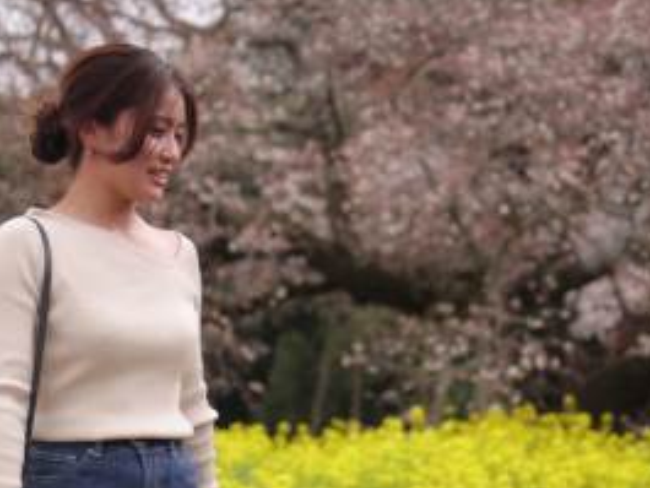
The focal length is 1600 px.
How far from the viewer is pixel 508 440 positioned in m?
10.8

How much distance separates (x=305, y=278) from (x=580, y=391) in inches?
120

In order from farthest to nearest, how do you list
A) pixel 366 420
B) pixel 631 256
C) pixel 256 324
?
pixel 366 420, pixel 256 324, pixel 631 256

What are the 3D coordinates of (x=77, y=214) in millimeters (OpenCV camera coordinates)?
(-432, -51, 2781)

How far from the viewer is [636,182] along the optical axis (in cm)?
1436

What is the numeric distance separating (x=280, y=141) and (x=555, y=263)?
126 inches

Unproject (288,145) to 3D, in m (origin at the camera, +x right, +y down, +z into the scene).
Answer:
(-0.38, -1.01, 16.55)

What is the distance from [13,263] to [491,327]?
517 inches

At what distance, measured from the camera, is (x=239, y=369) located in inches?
898

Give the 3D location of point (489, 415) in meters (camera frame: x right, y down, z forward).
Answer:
(1.27, 1.33, 12.33)

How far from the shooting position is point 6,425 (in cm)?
254

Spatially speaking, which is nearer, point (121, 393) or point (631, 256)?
point (121, 393)

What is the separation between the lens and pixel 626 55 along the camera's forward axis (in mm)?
15439

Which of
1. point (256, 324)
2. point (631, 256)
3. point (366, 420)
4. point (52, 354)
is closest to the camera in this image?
point (52, 354)

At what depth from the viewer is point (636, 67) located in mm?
15347

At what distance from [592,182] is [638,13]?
1956 mm

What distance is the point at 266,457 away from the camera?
10711mm

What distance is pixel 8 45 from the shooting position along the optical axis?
1595cm

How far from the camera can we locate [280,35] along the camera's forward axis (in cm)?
1643

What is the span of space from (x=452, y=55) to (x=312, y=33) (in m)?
1.44

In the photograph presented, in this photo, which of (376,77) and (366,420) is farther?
(366,420)

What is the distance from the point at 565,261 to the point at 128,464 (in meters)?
12.7

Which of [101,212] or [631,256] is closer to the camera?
[101,212]
